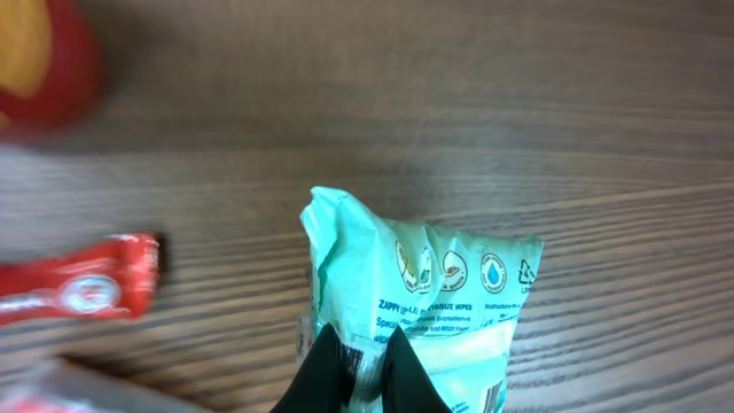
Now find how far the pack at <436, 286> is from the surface at <483, 320>. (in metres)
Answer: 0.022 metres.
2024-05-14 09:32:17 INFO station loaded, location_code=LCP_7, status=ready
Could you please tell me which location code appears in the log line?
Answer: LCP_7
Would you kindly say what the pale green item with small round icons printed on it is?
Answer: A packet of wipes
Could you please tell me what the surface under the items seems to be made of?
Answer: It seems to be made of wood, or a material with a wood-grain look.
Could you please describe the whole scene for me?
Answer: A pale green packet with printed text and icons is at the dark gripper fingers, above a brown surface with a wood-grain look. To the left are a shiny red wrapper and, near the lower corner, another blurred package. A rounded red object with a yellow-orange patch is partly visible in the upper left corner.
